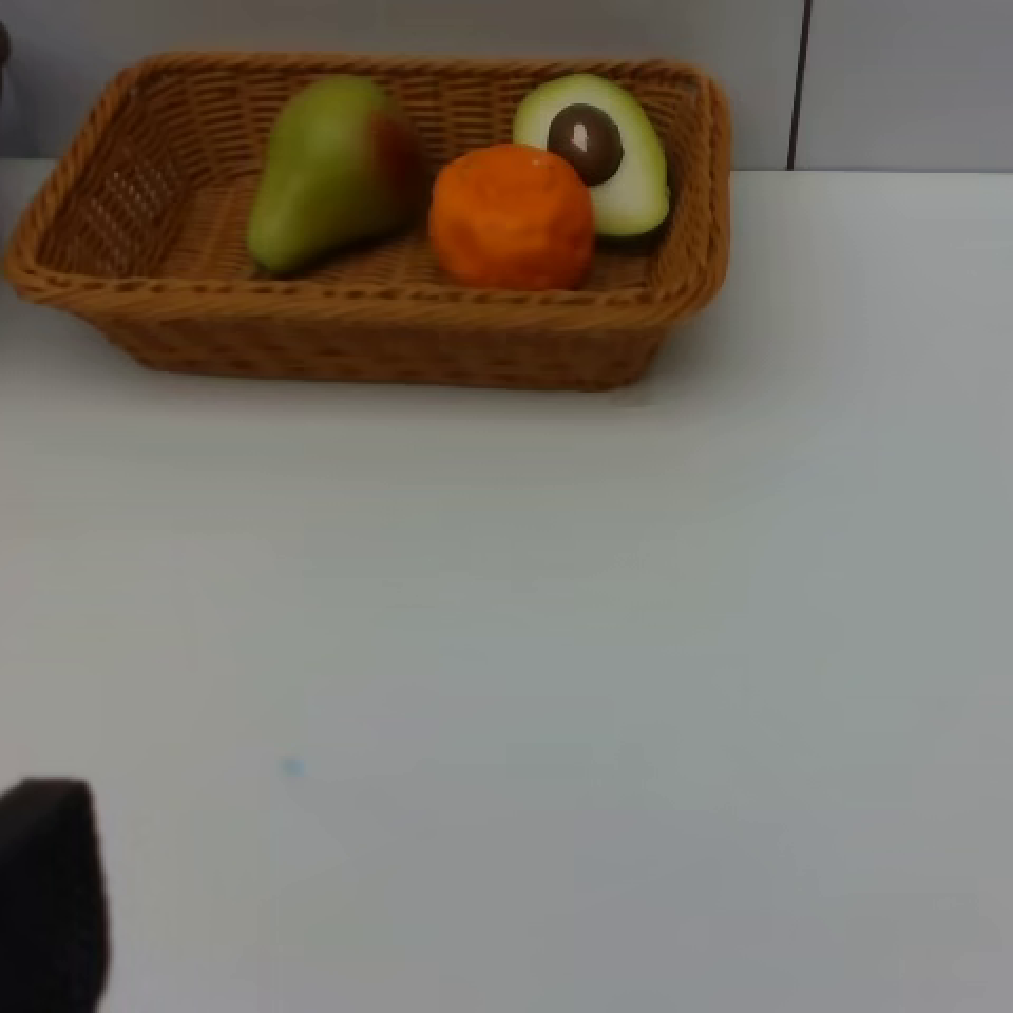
| the pear - width | 0.077 m |
| camera depth of the pear | 0.571 m |
